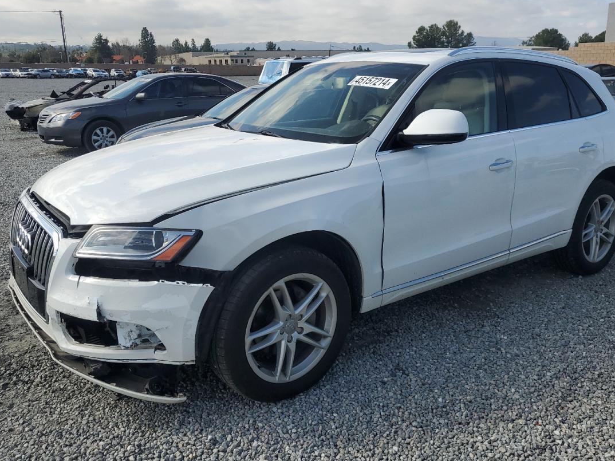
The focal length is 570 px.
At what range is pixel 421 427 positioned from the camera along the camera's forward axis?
9.15 feet

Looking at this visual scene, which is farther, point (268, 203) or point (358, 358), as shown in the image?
point (358, 358)

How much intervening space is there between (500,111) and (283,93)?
1.55 metres

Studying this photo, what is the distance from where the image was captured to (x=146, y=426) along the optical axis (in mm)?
2825

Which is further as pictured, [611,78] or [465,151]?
[611,78]

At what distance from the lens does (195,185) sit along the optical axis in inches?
108

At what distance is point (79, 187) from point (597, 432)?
2871 mm

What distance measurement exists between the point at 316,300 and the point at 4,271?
325 cm

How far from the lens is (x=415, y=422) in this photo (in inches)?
111

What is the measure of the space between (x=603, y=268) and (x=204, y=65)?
77.8 m

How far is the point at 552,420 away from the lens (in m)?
2.82

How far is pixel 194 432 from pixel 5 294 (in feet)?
7.97

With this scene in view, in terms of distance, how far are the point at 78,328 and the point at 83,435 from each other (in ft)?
1.73

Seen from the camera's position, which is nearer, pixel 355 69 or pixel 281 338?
pixel 281 338

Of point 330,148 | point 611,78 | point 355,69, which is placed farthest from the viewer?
point 611,78

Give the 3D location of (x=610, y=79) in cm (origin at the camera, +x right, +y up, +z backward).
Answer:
(720, 359, -1326)

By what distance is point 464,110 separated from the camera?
145 inches

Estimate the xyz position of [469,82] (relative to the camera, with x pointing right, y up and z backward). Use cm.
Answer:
(108, 99, -374)

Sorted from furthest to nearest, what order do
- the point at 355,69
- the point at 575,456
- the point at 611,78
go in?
1. the point at 611,78
2. the point at 355,69
3. the point at 575,456

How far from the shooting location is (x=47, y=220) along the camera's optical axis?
9.47 feet

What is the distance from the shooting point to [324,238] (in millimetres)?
3009

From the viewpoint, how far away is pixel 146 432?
2781mm

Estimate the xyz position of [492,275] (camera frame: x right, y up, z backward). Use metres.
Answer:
(1.57, -0.38, -4.76)
